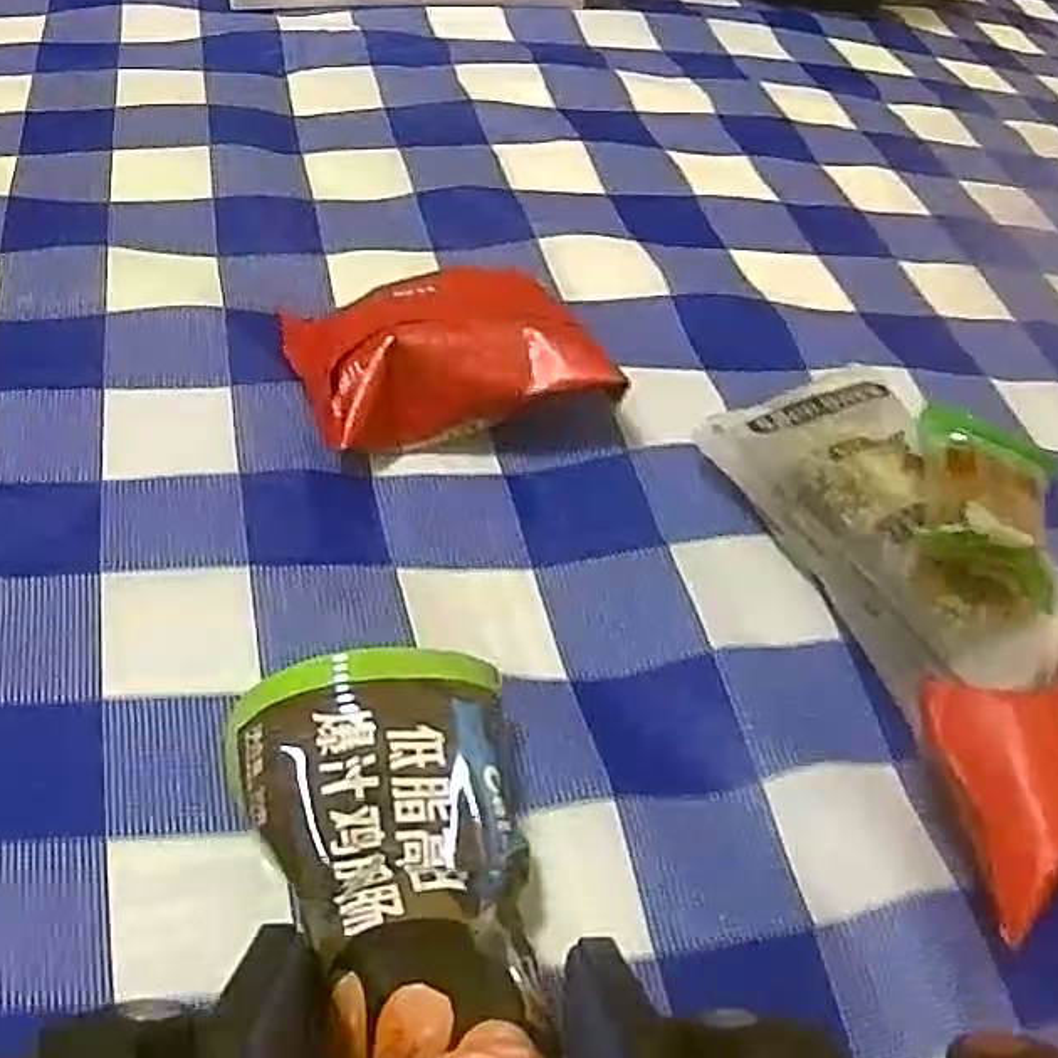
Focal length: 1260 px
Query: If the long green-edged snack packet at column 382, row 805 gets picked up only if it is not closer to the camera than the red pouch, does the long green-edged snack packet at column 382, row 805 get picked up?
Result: No
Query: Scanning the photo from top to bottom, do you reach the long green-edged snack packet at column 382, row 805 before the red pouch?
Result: No
